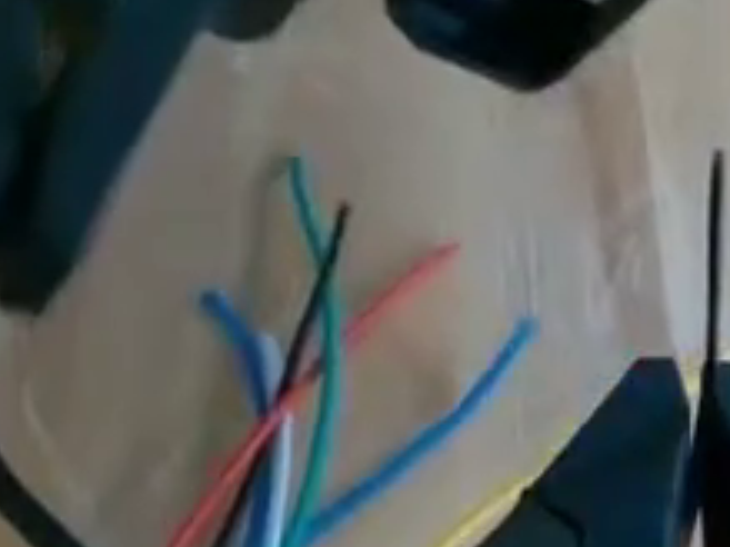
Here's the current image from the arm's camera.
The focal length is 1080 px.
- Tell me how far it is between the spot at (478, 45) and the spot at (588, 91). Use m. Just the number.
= 0.09
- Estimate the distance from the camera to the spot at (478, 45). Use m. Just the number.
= 0.19
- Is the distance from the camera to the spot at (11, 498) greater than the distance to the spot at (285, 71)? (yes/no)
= No
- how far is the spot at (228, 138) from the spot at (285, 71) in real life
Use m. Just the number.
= 0.03
